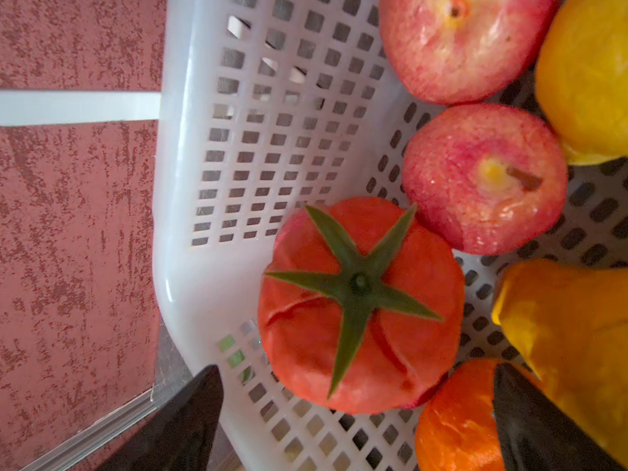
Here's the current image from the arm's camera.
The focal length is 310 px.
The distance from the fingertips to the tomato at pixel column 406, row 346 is two centimetres.
